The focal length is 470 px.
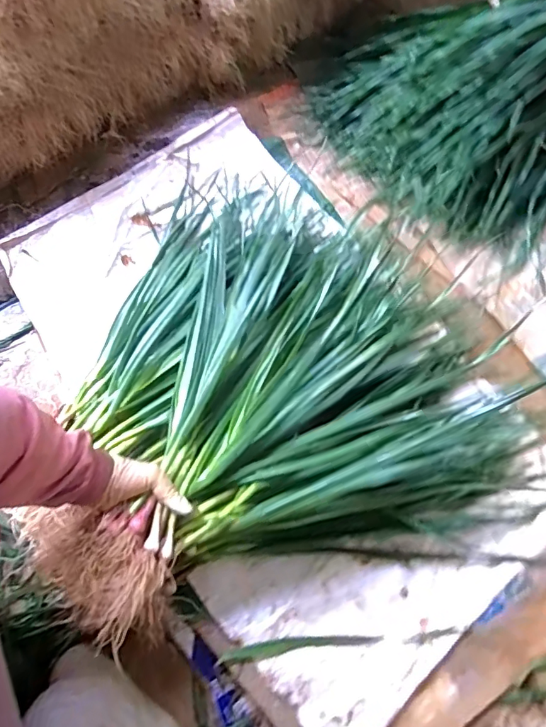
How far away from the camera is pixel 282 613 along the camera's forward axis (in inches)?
25.65

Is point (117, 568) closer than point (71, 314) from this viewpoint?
Yes

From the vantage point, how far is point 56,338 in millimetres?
727

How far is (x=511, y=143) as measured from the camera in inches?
30.96

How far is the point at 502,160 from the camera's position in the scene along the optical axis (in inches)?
31.28

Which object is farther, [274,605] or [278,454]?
[274,605]

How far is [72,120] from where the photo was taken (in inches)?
29.39

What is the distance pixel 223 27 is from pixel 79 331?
59.2cm

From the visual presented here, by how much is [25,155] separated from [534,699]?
1.07 m

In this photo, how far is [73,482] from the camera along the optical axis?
456mm

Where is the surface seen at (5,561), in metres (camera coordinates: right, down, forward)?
(-0.374, 0.270, 0.619)

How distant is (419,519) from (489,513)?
112mm

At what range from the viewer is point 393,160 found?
814mm

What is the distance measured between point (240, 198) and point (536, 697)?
0.80 metres

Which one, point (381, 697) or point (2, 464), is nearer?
point (2, 464)

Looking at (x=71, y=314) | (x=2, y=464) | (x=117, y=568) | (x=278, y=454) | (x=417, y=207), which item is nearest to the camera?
(x=2, y=464)

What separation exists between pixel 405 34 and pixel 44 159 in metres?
0.69

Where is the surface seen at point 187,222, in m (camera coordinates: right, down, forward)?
(-0.153, -0.243, 0.760)

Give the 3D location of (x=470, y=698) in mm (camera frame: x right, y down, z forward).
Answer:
(216, 390, 674)

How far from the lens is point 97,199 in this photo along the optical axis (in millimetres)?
765

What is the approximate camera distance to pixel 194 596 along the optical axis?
0.64 meters

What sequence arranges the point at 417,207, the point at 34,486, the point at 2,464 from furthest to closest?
the point at 417,207 → the point at 34,486 → the point at 2,464

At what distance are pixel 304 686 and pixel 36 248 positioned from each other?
0.74 metres
